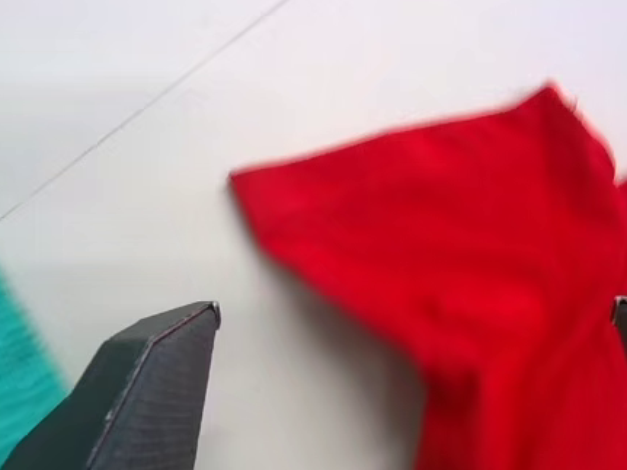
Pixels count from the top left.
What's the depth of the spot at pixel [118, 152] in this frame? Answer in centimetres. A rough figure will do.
18

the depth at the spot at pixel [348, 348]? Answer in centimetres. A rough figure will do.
15

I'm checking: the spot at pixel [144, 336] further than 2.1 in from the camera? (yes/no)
Yes

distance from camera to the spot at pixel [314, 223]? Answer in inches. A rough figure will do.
7

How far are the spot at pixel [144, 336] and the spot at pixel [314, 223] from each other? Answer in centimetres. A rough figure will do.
10

